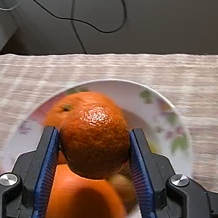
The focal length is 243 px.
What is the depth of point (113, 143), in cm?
10.5
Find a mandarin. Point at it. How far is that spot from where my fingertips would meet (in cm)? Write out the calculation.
Where the fingertips would meet: pixel (92, 140), depth ≈ 12.9 cm
Mandarin: pixel (95, 151), depth ≈ 10.3 cm
Ahead = object depth − fingertip depth = 10.3 − 12.9 = -2.6 cm
Right of the fingertips ≈ 0.1 cm
Down from the fingertips ≈ -0.2 cm
Total distance = √(ahead² + right² + down²) = √((-2.6)² + 0.1² + (-0.2)²) = 2.6 cm
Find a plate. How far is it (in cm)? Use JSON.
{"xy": [171, 123], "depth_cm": 19.1}
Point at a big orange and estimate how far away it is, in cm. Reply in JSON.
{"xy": [81, 217], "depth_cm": 12.1}
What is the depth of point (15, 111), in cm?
31.6
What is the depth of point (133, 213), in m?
0.16
